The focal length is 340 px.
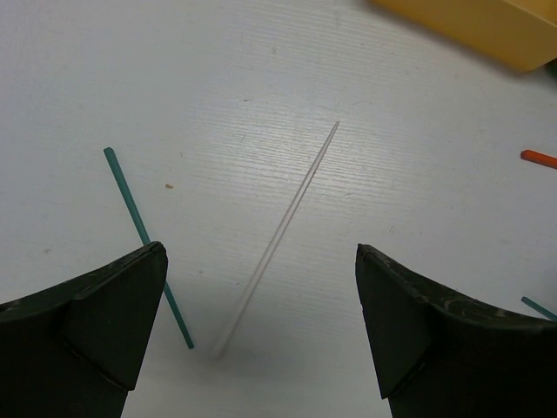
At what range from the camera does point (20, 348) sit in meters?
0.07

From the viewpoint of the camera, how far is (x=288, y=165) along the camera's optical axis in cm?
30.2

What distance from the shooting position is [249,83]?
0.996 feet

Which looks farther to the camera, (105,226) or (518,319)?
(105,226)

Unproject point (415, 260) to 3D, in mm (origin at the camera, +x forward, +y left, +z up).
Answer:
(301, -127, -43)

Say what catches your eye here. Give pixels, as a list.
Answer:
- green chopstick [146, 240]

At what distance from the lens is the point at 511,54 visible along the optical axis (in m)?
0.29

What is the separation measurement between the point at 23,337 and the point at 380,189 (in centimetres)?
28.1

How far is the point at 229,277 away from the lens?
0.978 feet

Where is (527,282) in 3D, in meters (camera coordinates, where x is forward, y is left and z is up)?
(0.302, -0.229, -0.063)

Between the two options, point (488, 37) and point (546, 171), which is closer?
point (488, 37)

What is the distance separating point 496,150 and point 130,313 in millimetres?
328

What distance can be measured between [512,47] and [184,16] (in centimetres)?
28.5

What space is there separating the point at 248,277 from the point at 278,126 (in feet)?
0.44

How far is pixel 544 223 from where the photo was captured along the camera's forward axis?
0.998ft

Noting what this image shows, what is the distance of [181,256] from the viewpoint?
29.8 centimetres

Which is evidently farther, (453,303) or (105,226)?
(105,226)

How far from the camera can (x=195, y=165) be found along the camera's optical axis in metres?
0.30
